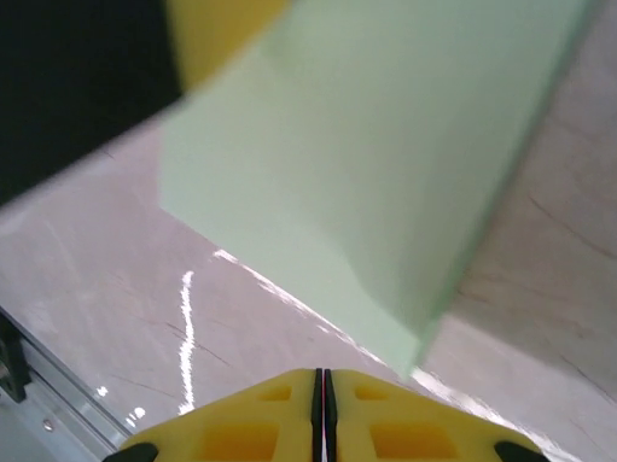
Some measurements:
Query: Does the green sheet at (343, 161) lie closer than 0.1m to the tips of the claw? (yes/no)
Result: yes
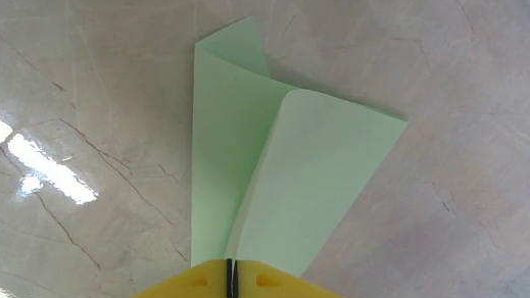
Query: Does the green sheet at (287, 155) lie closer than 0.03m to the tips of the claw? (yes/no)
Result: no
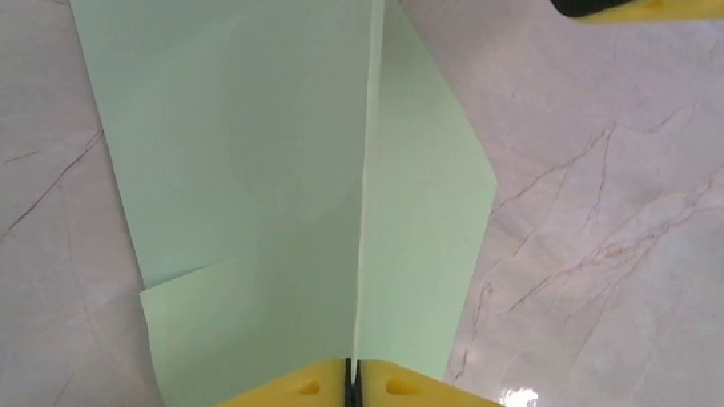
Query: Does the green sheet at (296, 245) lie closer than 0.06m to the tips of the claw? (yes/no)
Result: yes
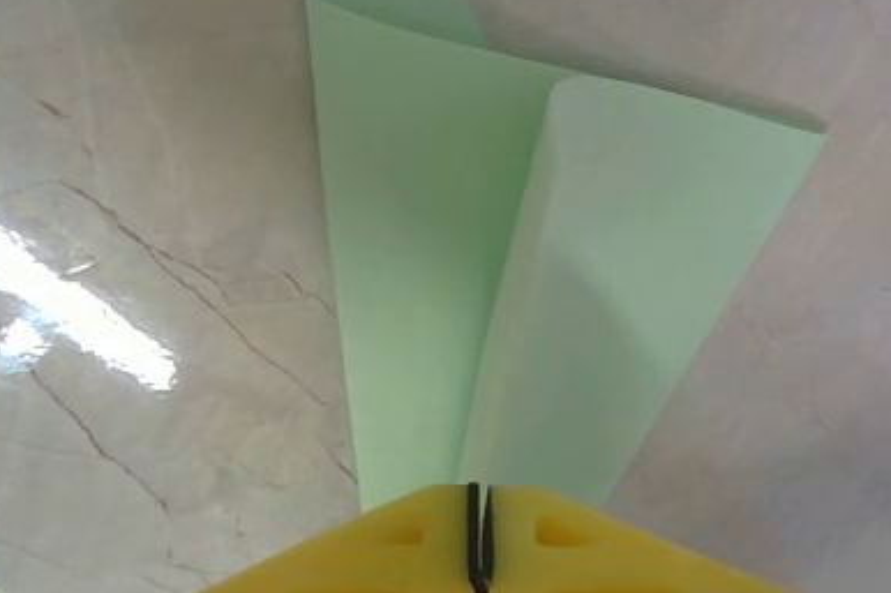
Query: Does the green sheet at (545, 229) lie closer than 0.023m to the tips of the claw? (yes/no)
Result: no
